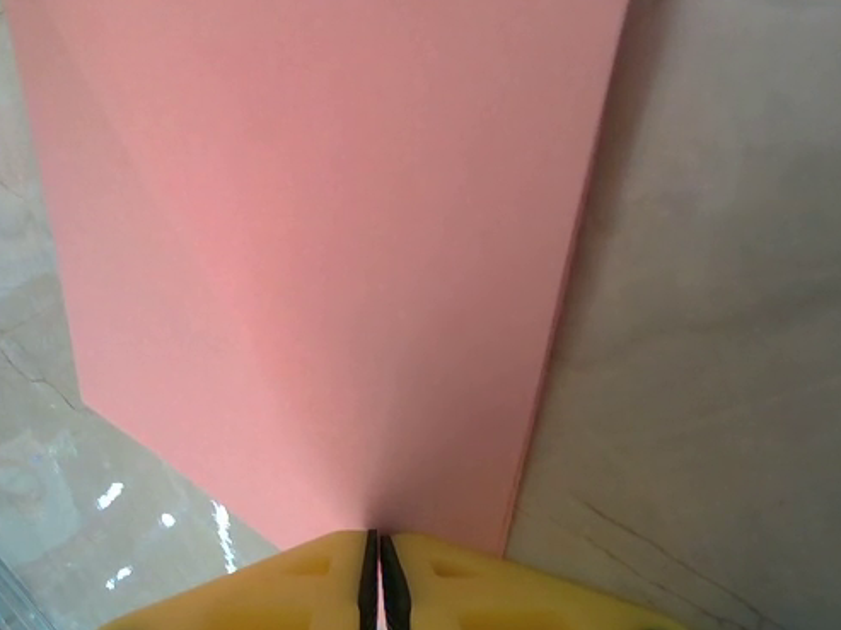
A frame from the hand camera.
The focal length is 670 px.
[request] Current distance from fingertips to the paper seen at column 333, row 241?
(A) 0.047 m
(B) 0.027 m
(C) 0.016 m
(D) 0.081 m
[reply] (A) 0.047 m
